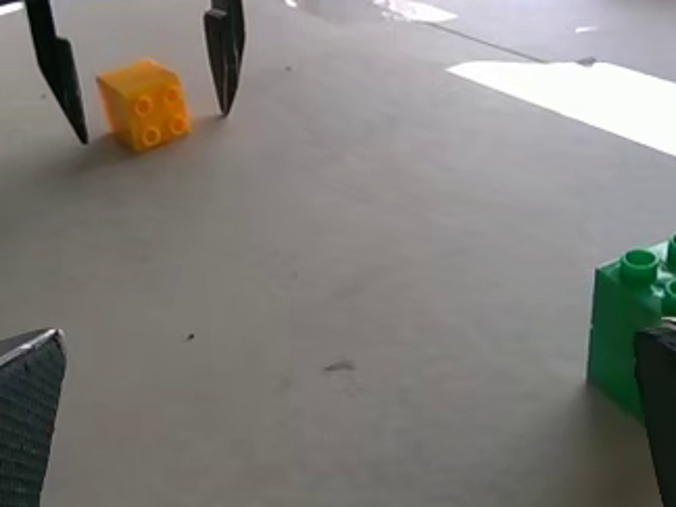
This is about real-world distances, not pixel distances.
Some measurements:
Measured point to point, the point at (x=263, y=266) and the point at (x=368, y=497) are 112 mm apart.
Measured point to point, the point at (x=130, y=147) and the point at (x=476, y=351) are 217 mm apart.
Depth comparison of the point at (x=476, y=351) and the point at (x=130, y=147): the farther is the point at (x=130, y=147).
